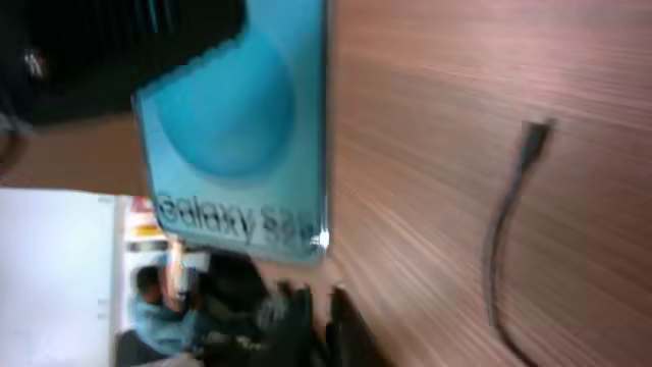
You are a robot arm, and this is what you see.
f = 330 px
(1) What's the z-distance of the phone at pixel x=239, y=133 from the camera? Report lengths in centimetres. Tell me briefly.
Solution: Estimated at 10.5 cm.
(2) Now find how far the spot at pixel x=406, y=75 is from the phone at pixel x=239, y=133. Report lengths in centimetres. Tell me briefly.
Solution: My estimate is 27.2 cm.
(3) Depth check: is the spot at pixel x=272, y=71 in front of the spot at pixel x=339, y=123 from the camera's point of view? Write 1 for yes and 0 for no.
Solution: 1
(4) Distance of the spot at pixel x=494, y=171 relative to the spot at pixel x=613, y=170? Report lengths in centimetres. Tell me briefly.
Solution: Best guess: 7.2 cm.
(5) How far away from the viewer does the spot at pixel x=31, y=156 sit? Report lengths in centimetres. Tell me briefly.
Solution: Roughly 64.1 cm.
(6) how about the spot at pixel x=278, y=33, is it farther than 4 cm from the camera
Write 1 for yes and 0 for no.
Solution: 1
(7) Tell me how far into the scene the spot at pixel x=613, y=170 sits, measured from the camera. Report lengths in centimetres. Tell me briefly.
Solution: I'd say 19.1 cm.
